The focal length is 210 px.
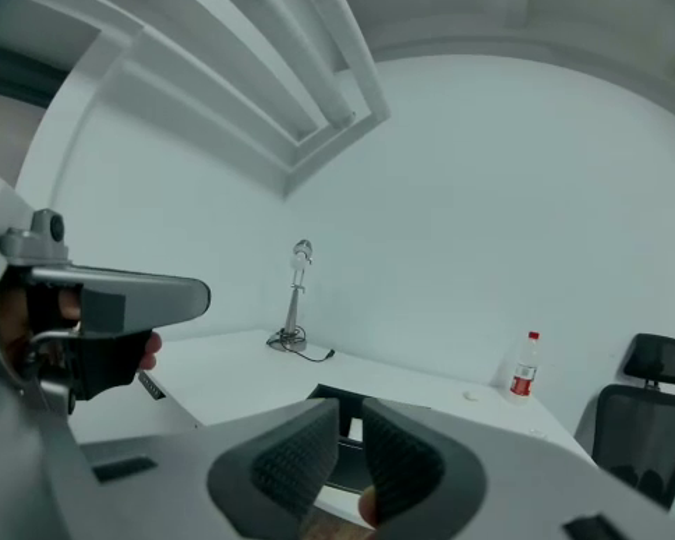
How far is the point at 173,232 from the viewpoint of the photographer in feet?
2.135

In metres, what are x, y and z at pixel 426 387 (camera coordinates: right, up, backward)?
(0.280, -0.366, -0.568)

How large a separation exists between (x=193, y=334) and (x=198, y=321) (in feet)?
0.178

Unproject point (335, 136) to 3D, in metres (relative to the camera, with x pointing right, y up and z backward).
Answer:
(-0.016, 0.721, -1.051)

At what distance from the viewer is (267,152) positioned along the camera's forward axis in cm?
100.0

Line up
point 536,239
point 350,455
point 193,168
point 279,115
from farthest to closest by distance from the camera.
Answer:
1. point 279,115
2. point 193,168
3. point 536,239
4. point 350,455

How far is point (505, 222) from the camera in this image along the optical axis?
2.127 ft

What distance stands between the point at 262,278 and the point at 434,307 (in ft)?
2.652

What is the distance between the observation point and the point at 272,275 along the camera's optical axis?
109.6 centimetres

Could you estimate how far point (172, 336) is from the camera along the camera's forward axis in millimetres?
638

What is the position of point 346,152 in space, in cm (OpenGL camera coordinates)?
(4.1, 58.9, -100.0)

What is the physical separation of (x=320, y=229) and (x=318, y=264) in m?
0.168

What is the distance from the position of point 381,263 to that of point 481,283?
38.9 centimetres

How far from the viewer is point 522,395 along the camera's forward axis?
42.5 cm

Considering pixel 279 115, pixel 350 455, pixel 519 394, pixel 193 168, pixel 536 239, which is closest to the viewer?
pixel 350 455

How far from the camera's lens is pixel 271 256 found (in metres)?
1.084

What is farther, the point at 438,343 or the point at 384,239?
the point at 384,239

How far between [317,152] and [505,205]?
0.937 metres

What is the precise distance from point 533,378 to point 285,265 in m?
1.111

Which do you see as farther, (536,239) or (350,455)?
(536,239)

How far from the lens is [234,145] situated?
2.742ft

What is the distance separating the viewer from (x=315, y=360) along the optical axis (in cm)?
69.5

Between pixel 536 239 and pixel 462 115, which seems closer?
pixel 536 239
